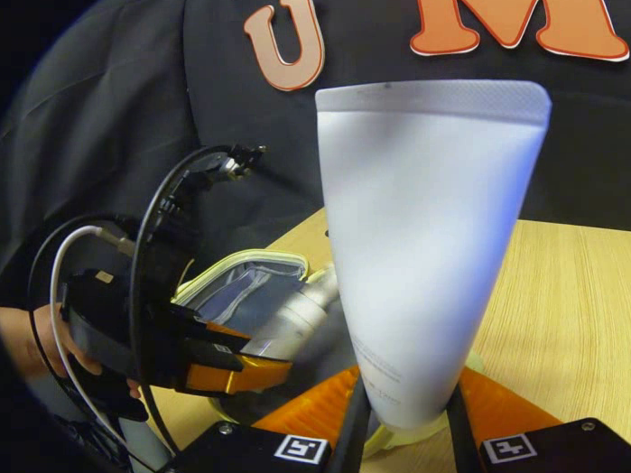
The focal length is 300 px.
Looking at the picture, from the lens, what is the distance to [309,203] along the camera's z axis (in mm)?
837

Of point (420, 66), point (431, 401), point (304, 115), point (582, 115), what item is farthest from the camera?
point (304, 115)

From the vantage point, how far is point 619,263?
0.281m

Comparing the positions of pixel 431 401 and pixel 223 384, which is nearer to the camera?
pixel 431 401

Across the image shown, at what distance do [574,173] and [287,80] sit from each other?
2.124 feet

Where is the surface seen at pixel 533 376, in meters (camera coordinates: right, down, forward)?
(0.229, 0.186, 0.221)

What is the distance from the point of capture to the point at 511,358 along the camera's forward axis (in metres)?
0.256

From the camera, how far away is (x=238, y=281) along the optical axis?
1.723 feet

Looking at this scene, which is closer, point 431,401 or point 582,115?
point 431,401

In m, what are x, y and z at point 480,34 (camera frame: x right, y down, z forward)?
(0.223, -0.373, 0.297)

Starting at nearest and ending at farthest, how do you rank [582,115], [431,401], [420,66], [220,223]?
[431,401] < [582,115] < [420,66] < [220,223]

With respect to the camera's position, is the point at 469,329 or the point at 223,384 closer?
the point at 469,329

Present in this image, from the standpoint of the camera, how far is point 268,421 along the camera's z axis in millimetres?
90

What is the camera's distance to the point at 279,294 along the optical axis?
0.440 m

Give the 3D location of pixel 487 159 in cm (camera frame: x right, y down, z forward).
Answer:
(2.9, -1.6, 4.2)

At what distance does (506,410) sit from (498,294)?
1.128 ft

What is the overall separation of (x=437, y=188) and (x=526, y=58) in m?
0.474

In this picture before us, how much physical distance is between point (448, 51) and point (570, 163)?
12.25 inches

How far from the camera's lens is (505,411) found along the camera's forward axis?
7.2 cm

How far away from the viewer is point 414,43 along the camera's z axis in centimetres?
37.8

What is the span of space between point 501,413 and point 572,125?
0.494 m

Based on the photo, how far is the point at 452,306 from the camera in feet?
0.198

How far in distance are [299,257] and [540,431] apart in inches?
17.33
